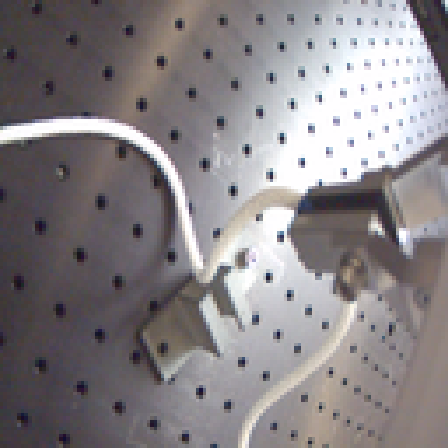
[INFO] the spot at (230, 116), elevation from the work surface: 0.0 cm.
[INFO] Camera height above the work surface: 19.5 cm.
